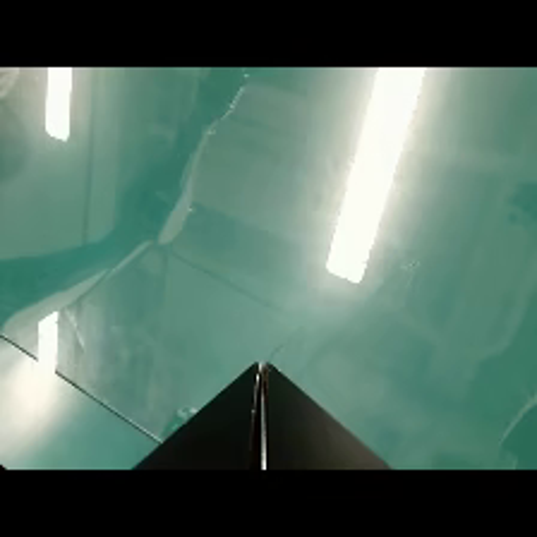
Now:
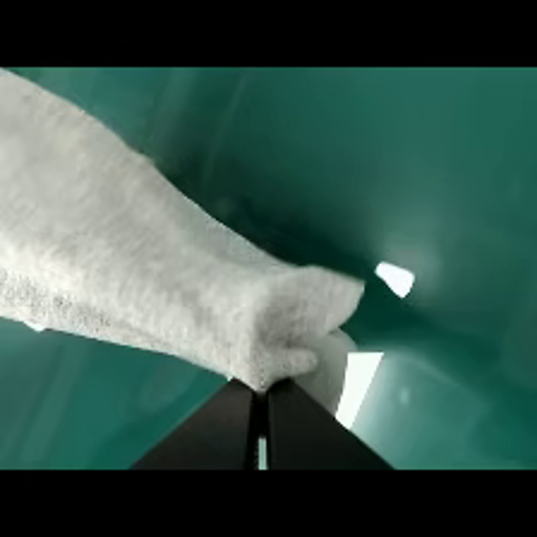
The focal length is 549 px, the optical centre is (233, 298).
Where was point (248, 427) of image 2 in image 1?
on the gripper
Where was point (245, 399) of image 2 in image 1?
on the gripper
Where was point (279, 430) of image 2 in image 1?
on the gripper
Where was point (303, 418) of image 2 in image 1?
on the gripper
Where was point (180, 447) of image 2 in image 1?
on the gripper
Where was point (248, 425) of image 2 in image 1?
on the gripper
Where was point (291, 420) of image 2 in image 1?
on the gripper
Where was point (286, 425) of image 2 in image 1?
on the gripper
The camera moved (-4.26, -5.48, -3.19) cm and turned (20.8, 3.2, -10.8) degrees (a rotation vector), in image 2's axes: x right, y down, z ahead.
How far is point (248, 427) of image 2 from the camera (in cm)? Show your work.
In image 1: it moves with the camera, so can't triangulate
Depth ≈ 12.4 cm
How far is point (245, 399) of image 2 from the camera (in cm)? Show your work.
In image 1: it moves with the camera, so can't triangulate
Depth ≈ 14.4 cm
